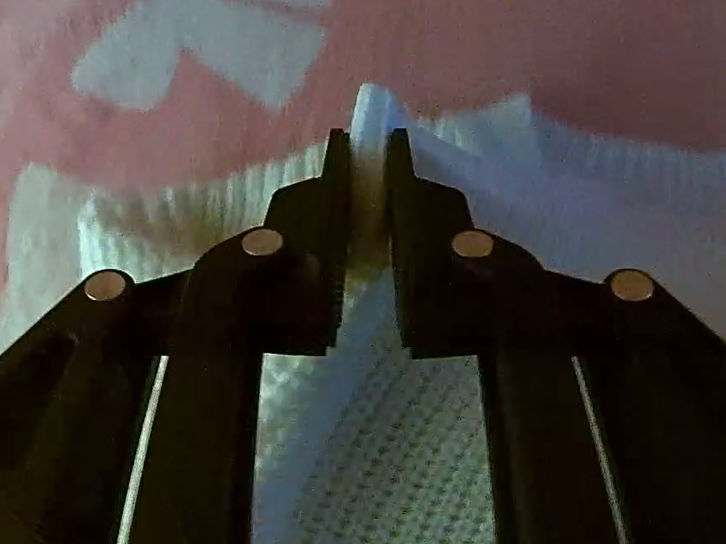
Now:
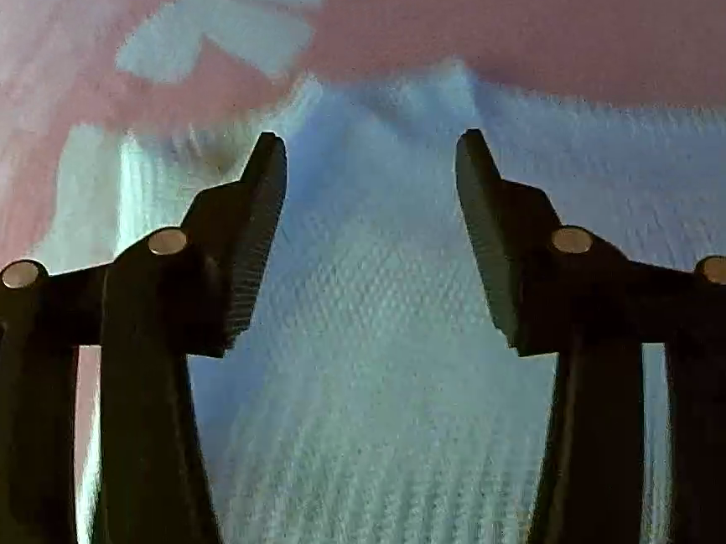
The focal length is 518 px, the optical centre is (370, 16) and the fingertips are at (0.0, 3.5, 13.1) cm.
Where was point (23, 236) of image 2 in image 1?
out of view
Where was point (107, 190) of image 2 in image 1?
[65, 253]
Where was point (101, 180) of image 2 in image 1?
[58, 239]
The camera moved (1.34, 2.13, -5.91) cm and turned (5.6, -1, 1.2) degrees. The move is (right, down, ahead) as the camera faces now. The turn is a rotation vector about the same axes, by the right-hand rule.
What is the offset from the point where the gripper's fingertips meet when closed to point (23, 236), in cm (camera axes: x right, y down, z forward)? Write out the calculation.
Match in image 1: out of view, so can't triangulate
Depth ~ 17.9 cm
Right of the camera ~ -15.7 cm
Down from the camera ~ 9.9 cm
Offset = (right, down, depth) - fingertips = (-15.7, 9.9, 17.9) - (0.0, 3.5, 13.1) = (-15.7, 6.4, 4.8) cm
Would closing now pinch that exact spot? no
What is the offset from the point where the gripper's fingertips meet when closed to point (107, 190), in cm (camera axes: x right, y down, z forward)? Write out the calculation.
Match in image 1: (65, 253)
Lens distortion: too large to triangulate
Depth ~ 19.7 cm
Right of the camera ~ -11.5 cm
Down from the camera ~ 7.7 cm
Offset = (right, down, depth) - fingertips = (-11.5, 7.7, 19.7) - (0.0, 3.5, 13.1) = (-11.5, 4.2, 6.6) cm
Would closing now pinch that exact spot? no
